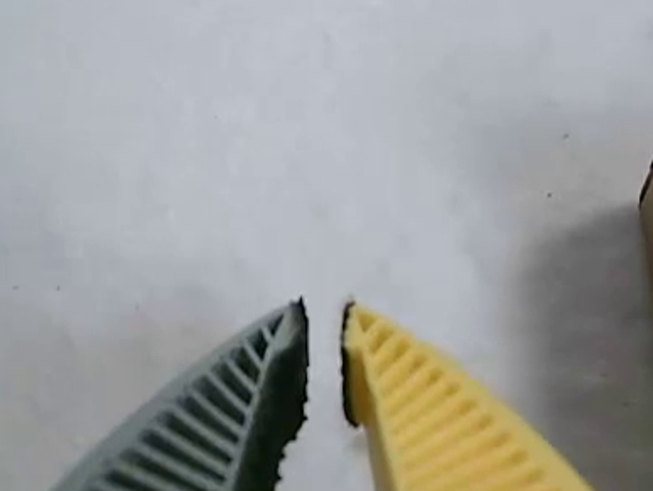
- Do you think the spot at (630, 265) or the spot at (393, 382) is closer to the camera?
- The nearer one is the spot at (393, 382).
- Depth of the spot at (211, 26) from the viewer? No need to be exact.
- That's 10 inches.
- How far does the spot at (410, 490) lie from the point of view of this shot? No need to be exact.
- Approximately 4 inches.
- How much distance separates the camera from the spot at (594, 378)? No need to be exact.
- Approximately 7 inches.
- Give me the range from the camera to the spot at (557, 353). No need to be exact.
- The depth is 8 inches.
